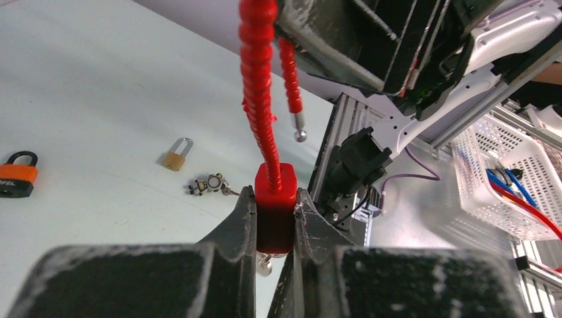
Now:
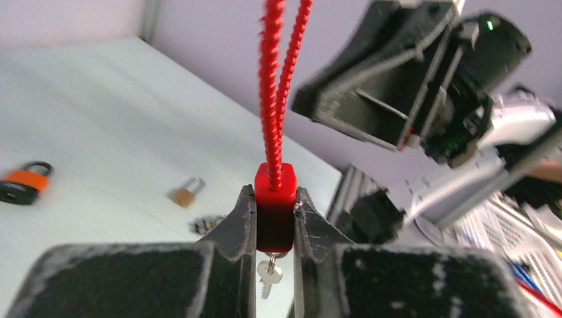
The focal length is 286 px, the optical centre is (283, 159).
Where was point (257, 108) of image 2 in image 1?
[237, 44]
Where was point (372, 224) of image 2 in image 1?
[359, 166]
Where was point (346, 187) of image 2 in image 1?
[339, 119]
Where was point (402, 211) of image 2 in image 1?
[387, 151]
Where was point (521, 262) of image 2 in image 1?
[514, 166]
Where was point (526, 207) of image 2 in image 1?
[529, 110]
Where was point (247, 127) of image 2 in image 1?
[228, 70]
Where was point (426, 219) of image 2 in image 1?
[422, 140]
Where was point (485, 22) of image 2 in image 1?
out of view
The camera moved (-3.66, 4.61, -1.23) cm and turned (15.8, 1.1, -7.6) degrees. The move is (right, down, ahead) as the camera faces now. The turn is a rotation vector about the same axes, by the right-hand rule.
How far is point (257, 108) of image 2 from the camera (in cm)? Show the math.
In image 1: (237, 44)
Lens distortion: small
Without the rotation = (237, 44) rotated by (-15.8, -1.1, 7.6) degrees = (244, 123)
Shift in y = 123 - 108 = 15 px
Pixels from centre = 123 - 159 = -36 px
Depth = (focal length · move down - pixels from centre · move ahead) / shift = (286 · 4.61 - (-36) · (-1.23)) / 15 = (1318.46 - 44.28) / 15 = 1274.18 / 15 = 84.9 cm
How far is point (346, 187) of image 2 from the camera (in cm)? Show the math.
In image 1: (339, 119)
Lens distortion: small
Without the rotation = (339, 119) rotated by (-15.8, -1.1, 7.6) degrees = (333, 206)
Shift in y = 206 - 187 = 19 px
Pixels from centre = 206 - 159 = 47 px
Depth = (focal length · move down - pixels from centre · move ahead) / shift = (286 · 4.61 - 47 · (-1.23)) / 19 = (1318.46 - (-57.81)) / 19 = 1376.27 / 19 = 72.4 cm
